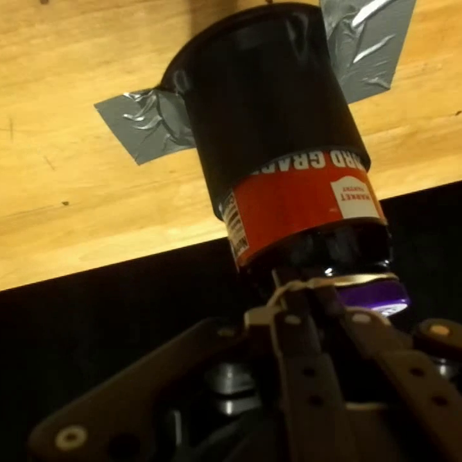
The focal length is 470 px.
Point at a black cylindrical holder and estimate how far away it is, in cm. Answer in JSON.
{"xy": [250, 74], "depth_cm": 20.8}
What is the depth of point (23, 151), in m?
0.265
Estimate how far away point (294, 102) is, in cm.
20.7
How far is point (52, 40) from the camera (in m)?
0.195
